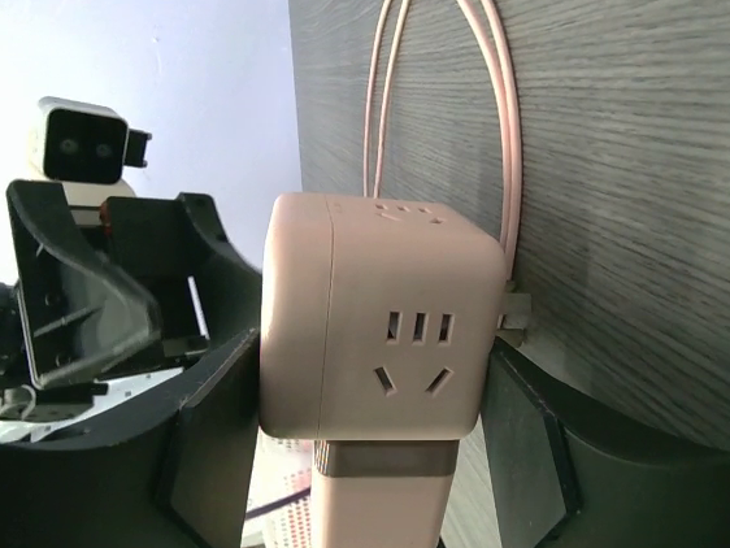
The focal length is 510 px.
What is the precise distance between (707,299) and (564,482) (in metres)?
0.044

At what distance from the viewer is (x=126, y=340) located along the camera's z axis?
20.4 cm

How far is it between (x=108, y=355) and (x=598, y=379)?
0.613ft

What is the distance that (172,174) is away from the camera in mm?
731

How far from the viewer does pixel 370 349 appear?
0.387 feet

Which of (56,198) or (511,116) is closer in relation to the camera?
(511,116)

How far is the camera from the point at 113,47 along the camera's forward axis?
2.165 feet

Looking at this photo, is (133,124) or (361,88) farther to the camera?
(133,124)

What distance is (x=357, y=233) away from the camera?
11.4cm

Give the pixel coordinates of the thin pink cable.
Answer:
(513,131)

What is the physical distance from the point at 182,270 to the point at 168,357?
0.170 ft

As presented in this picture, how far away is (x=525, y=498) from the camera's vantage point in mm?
98

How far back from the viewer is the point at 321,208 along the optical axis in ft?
0.419

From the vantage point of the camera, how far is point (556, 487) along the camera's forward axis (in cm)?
8.0

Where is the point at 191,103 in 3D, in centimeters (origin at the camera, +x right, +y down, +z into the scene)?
(-23.6, -23.2, 70.2)

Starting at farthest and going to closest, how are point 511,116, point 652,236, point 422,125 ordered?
point 422,125 → point 511,116 → point 652,236

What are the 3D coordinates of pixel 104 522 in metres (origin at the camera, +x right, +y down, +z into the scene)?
(-0.032, 0.031, 0.062)

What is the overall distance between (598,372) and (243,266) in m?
0.192
